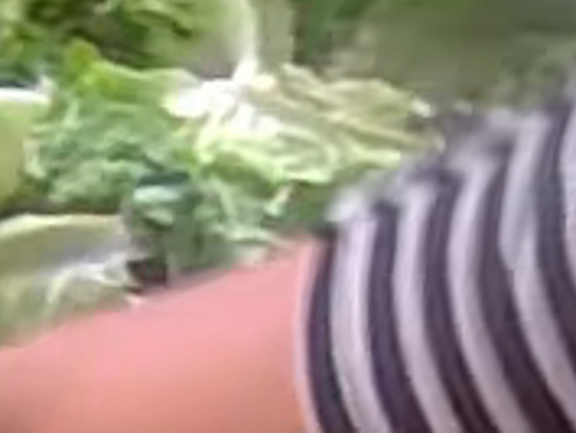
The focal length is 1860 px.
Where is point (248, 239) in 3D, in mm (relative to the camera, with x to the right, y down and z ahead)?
(-15, 8, 692)

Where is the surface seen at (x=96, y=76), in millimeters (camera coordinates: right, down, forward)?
(-79, -58, 770)

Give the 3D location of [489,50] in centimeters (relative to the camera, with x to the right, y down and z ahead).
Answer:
(9.7, -8.1, 92.9)

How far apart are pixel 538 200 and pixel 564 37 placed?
2.155 feet

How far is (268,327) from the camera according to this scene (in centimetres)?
34.7

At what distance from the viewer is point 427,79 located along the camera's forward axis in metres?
0.923

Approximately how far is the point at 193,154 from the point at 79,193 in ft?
0.178

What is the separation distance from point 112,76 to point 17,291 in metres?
0.143

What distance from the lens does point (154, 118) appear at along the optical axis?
29.95 inches

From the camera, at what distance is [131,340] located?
0.357 meters

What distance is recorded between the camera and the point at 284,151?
726mm

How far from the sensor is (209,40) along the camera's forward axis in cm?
85.6

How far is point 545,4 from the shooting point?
938 millimetres

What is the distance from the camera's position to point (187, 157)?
73.5 centimetres

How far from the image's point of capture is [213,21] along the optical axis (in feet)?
2.837
